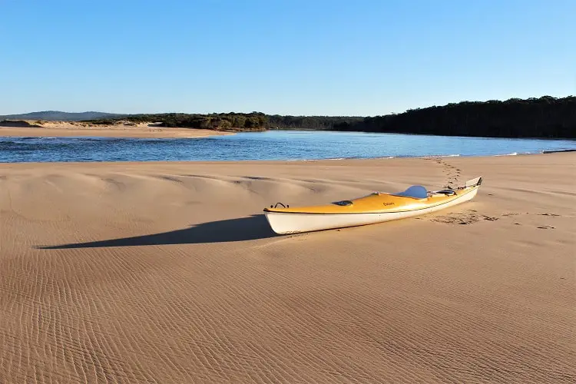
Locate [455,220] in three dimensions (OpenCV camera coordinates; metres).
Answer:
(3.07, 0.51, 8.02)

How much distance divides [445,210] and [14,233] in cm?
768

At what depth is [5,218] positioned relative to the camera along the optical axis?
762 cm

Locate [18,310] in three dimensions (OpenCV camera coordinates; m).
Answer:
(-2.53, 1.11, 4.11)

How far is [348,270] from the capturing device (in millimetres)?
5254

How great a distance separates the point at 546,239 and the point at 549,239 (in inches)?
1.8

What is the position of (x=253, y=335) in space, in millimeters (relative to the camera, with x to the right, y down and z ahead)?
(-296, 1212, 3707)

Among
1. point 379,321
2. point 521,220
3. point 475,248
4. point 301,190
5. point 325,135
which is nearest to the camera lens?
point 379,321

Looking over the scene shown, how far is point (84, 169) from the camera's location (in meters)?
15.0

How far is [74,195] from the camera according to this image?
31.7ft

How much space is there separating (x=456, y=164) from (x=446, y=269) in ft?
54.4

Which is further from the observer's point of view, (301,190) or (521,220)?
(301,190)

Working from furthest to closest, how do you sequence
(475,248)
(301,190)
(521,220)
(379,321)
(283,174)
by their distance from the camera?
1. (283,174)
2. (301,190)
3. (521,220)
4. (475,248)
5. (379,321)

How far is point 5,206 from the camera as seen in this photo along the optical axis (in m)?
8.59

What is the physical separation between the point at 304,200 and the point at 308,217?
306cm

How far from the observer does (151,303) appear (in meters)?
4.29

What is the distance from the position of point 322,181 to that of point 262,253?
21.5 ft

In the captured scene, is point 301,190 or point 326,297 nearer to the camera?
point 326,297

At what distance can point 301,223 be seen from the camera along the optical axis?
257 inches

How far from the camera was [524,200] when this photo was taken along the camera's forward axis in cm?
999

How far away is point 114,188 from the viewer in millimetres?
10492

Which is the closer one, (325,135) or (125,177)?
(125,177)

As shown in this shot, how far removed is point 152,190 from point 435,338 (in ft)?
26.7
